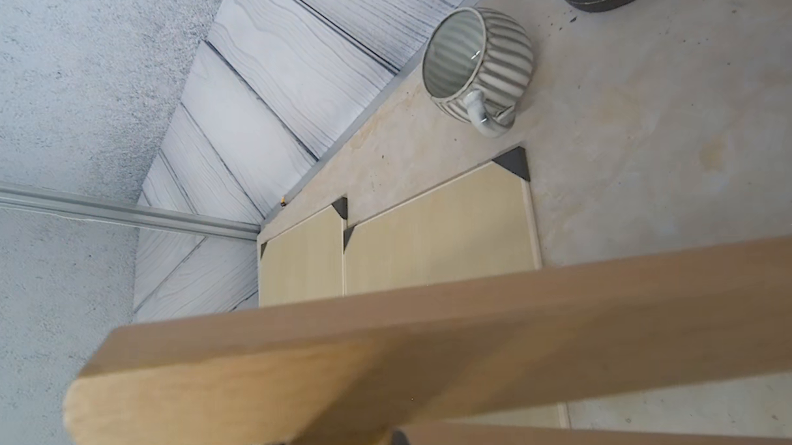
The striped pot has a width of ten centimetres.
